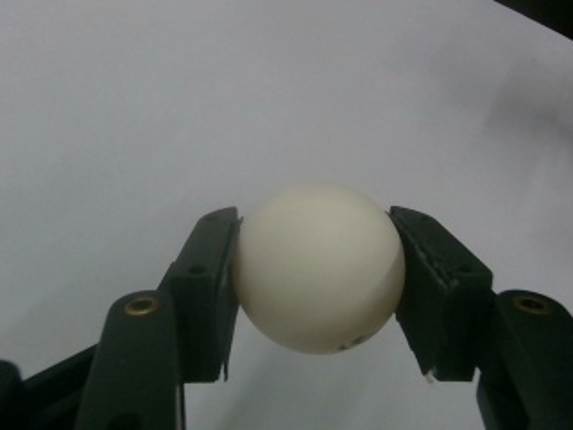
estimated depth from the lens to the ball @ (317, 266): 70 millimeters
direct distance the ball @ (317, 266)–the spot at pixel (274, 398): 102 millimeters
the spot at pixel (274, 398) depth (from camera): 150 millimeters
